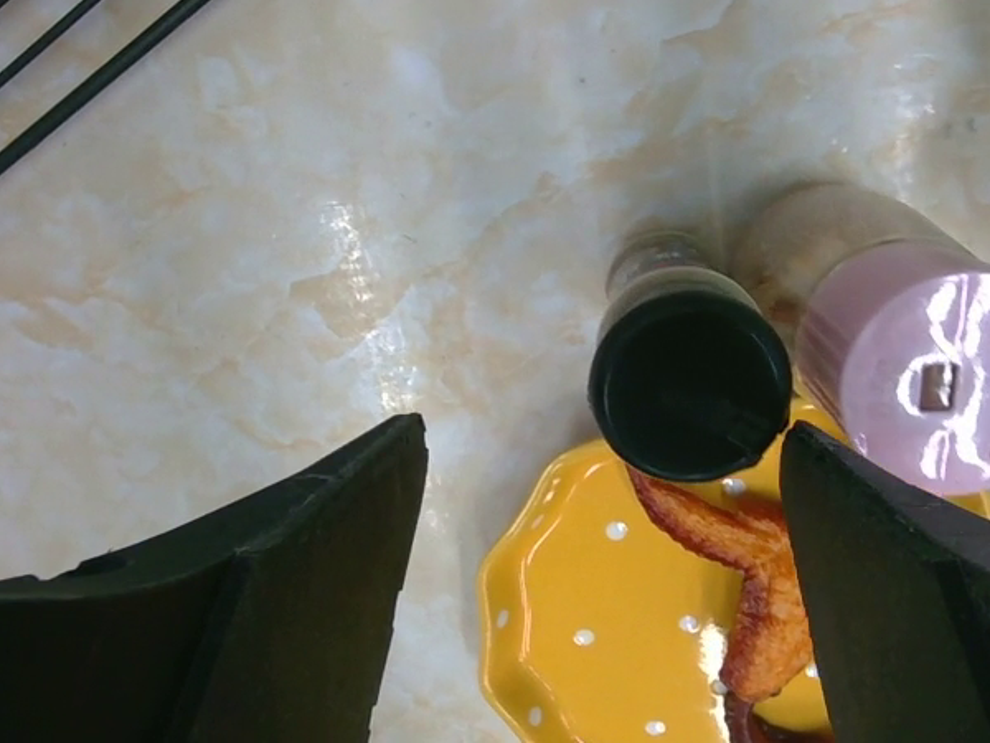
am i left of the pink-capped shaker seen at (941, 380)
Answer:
Yes
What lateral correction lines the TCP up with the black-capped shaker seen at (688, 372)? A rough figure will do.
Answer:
2 cm right
